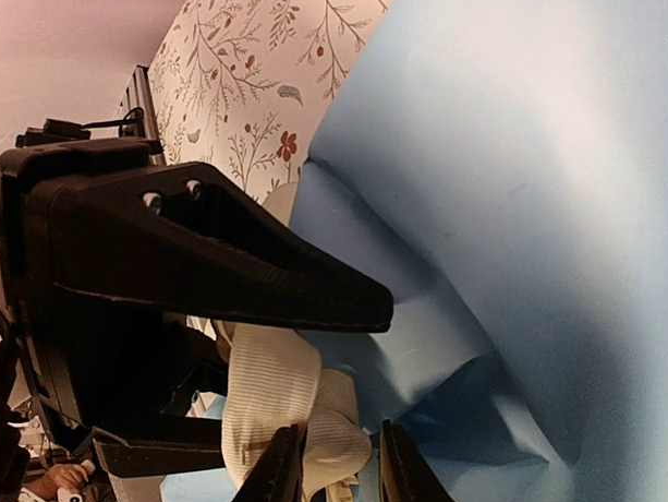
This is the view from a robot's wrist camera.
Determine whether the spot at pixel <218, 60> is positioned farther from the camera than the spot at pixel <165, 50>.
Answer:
No
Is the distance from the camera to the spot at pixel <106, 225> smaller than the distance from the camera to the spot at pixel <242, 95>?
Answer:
Yes
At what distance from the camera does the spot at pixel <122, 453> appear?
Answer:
88mm
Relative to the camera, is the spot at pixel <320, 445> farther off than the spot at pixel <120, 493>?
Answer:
No
